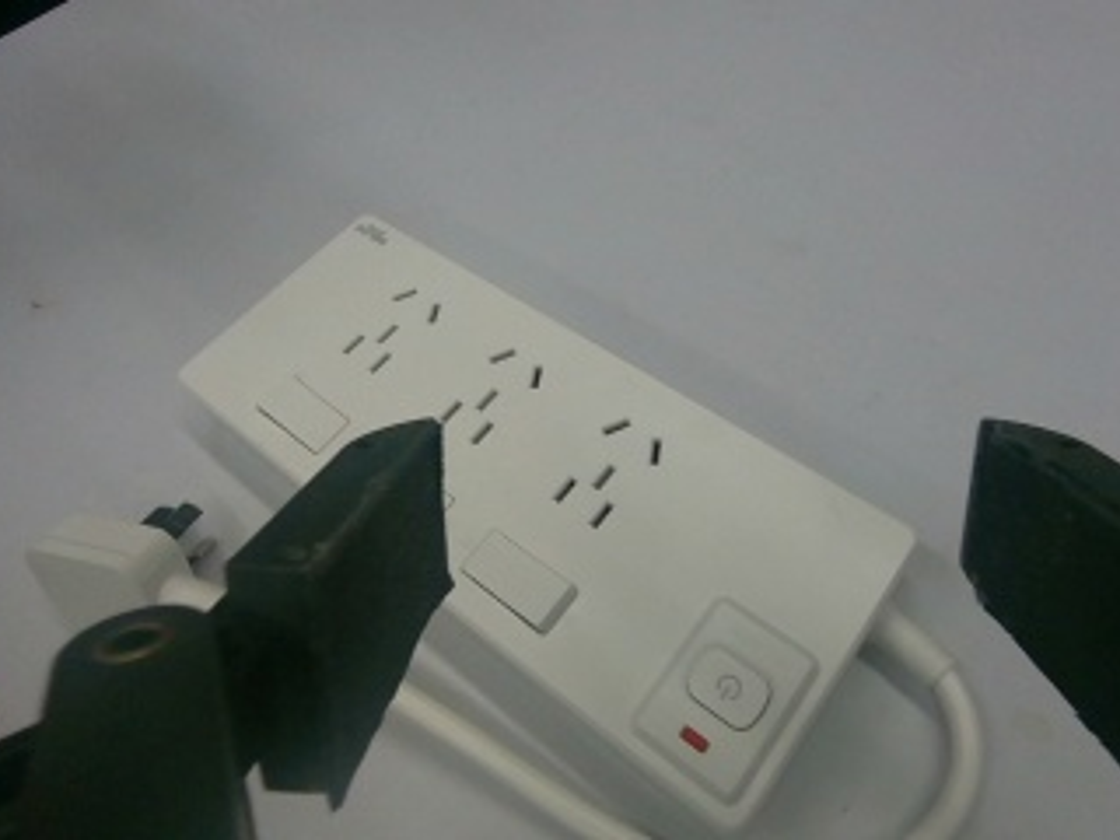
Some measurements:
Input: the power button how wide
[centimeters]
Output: 1.8 cm wide.
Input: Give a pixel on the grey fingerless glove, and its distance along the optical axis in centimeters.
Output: This photo doesn't show any grey fingerless glove.
